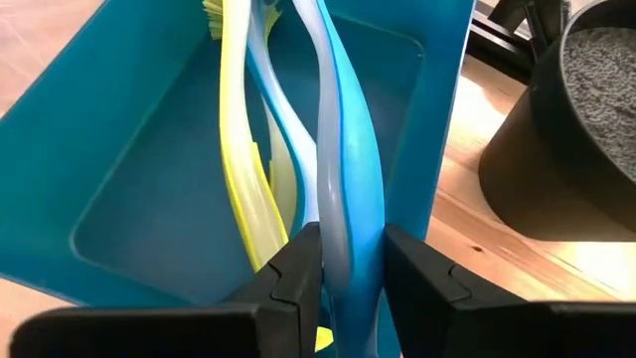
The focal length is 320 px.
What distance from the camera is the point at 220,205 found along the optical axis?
0.645 feet

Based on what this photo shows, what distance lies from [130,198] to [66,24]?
0.502 ft

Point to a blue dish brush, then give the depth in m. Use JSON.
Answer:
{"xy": [338, 129], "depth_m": 0.088}

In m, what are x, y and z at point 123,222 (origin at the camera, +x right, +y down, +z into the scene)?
(-0.117, 0.025, 0.187)

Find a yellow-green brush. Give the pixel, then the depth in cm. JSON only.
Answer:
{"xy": [241, 170], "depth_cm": 13.7}

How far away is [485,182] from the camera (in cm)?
21.2

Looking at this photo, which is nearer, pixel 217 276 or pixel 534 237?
pixel 217 276

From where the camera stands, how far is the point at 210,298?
176 mm

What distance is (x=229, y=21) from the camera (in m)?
0.167

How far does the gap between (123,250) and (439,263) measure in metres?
0.178

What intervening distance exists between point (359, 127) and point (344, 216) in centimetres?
2.5

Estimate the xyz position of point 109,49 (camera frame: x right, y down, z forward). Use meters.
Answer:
(-0.115, -0.070, 0.171)

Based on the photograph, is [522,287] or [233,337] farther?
[522,287]

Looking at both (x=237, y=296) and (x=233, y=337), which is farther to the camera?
(x=237, y=296)

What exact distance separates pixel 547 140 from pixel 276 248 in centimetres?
13.3

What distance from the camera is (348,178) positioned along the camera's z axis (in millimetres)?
86

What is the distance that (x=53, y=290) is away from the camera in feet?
0.426

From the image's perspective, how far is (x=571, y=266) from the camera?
0.667 feet

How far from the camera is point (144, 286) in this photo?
0.576 ft
